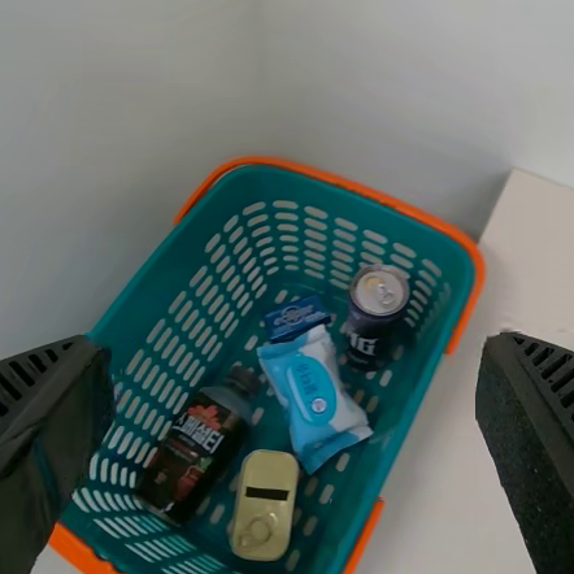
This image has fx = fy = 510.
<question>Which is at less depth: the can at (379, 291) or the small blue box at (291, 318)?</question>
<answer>The can.</answer>
